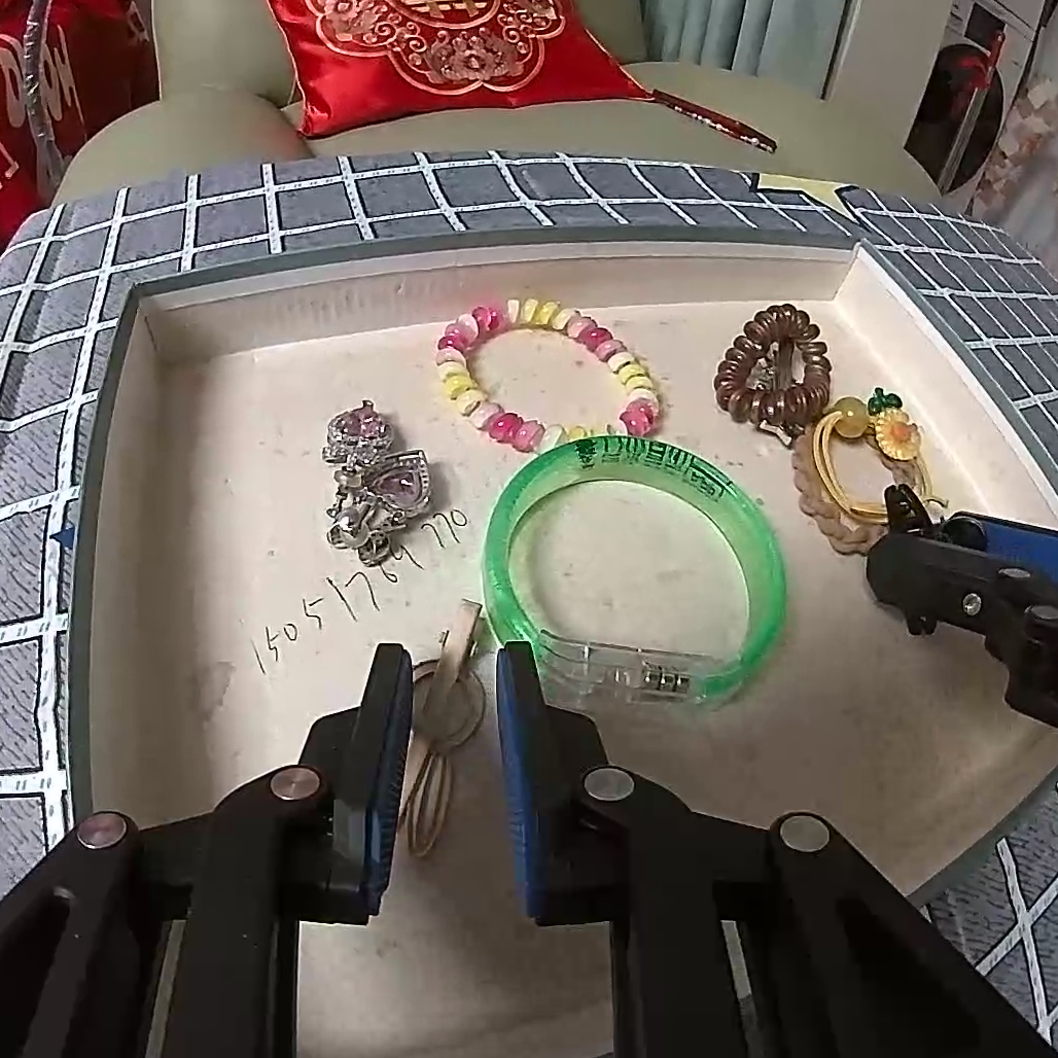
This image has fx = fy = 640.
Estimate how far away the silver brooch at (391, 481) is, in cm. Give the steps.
True span ≈ 2.4 cm
Opposite edges: (336, 484), (429, 480)
Span in pixels = √((429 - 336)² + (484 - 480)²) = 93 px
Depth = focal length · true span / span in pixels = 640 · 2.4 / 93 = 16.5 cm
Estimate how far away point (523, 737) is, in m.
0.091
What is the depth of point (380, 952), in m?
0.102
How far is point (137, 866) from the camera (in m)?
0.063
